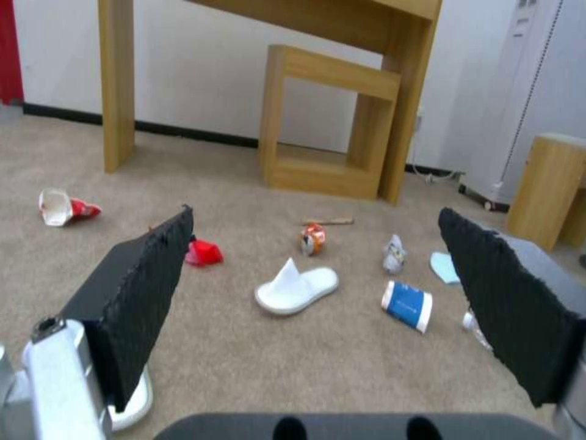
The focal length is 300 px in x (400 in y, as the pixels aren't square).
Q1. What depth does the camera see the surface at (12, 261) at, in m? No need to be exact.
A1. 0.7

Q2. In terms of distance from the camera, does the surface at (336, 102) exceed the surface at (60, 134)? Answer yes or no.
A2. Yes

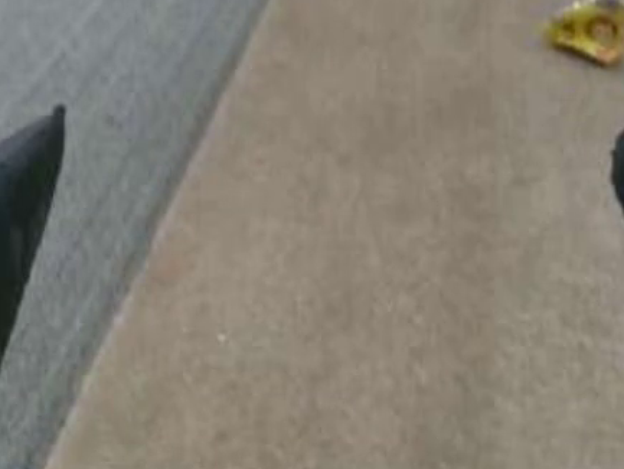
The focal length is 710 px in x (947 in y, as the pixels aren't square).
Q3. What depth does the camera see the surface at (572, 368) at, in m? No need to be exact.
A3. 0.6

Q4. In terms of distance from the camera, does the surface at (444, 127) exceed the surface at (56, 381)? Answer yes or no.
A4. Yes

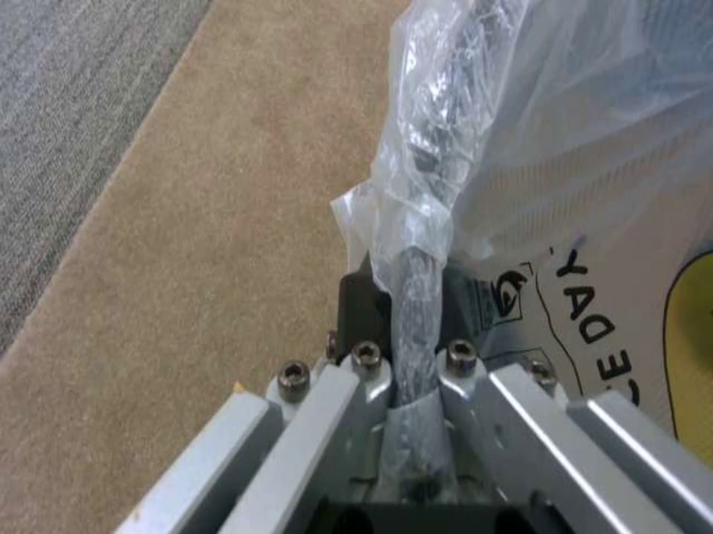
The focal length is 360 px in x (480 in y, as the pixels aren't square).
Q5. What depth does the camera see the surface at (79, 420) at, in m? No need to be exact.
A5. 0.4

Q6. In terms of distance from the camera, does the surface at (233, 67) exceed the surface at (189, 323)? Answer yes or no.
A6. Yes

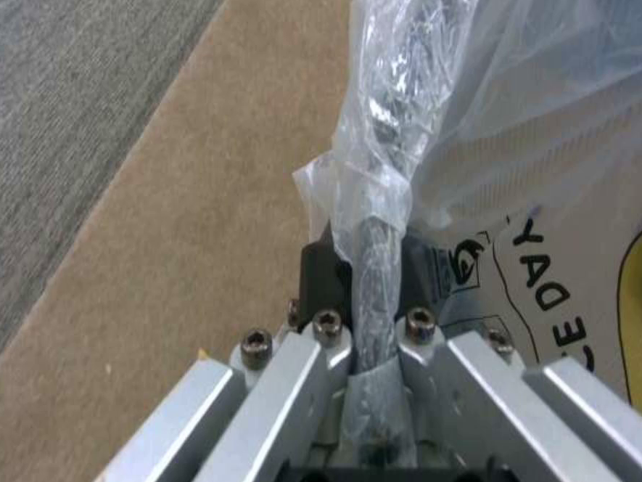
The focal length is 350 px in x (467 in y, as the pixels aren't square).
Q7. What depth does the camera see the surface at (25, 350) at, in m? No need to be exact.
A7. 0.4

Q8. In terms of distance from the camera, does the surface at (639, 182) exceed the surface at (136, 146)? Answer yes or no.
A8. No

